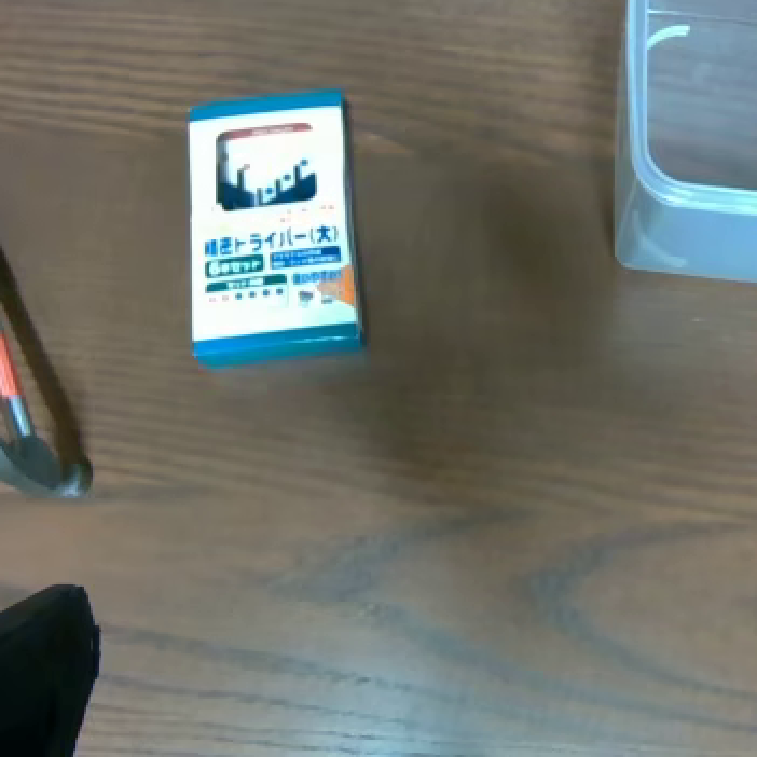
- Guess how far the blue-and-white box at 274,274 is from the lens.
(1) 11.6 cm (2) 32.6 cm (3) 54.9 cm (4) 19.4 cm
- 2
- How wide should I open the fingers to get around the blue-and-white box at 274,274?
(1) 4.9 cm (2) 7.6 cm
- 2
